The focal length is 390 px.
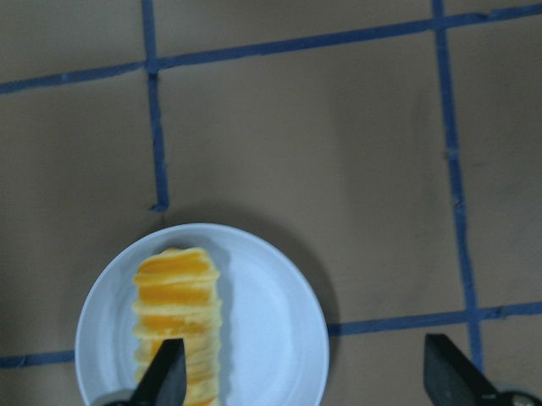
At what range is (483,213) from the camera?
317 mm

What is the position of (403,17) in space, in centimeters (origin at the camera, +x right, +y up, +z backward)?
(10.8, 15.3, -32.4)

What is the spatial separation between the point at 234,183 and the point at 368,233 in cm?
11.9

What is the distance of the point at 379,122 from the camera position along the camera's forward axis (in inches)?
12.77

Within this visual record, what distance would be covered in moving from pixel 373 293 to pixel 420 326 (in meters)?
0.05

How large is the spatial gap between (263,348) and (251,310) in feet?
0.11

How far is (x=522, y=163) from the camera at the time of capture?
0.32m

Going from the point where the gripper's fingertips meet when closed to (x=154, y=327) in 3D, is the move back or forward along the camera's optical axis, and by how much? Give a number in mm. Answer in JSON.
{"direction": "forward", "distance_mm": 128}

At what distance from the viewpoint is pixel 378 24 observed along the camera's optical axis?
0.33 meters

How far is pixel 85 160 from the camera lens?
341mm

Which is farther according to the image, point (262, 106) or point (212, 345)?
point (262, 106)

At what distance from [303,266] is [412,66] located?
0.615ft

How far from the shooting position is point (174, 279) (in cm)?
29.2

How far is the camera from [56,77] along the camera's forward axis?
344 mm

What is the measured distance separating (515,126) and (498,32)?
7.8 cm

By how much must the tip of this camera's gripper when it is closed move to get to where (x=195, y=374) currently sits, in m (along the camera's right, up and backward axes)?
(-0.069, -0.069, -0.130)

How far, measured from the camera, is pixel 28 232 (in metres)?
0.34

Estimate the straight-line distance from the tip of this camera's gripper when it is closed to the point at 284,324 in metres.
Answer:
0.17

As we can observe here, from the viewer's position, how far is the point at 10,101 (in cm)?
34.7

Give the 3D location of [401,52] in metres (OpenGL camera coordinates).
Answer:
(0.106, 0.124, -0.324)

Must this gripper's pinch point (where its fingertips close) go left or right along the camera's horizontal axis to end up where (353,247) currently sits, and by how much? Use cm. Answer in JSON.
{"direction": "right", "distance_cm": 5.5}

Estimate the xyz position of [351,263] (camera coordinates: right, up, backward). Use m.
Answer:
(0.064, -0.050, -0.324)

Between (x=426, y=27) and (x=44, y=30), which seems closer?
(x=426, y=27)

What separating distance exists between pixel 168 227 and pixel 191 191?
0.04 metres

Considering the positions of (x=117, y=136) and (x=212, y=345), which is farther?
(x=117, y=136)
